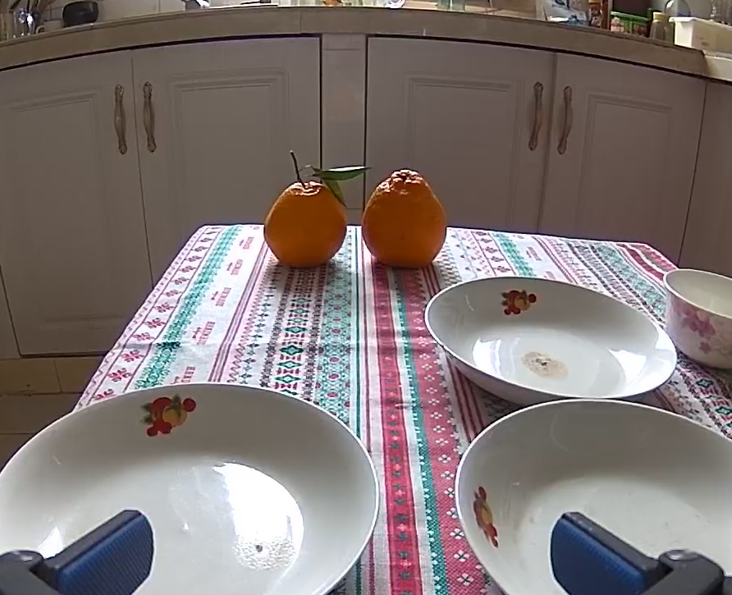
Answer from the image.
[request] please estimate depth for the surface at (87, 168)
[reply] around 1.150 meters
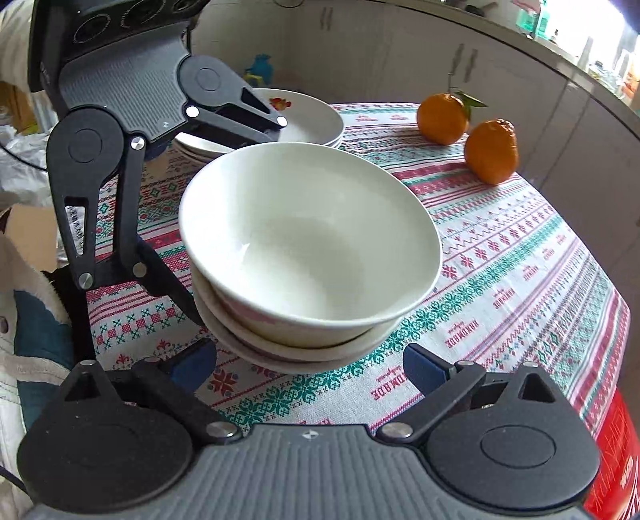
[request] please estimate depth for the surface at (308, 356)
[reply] around 0.110 meters
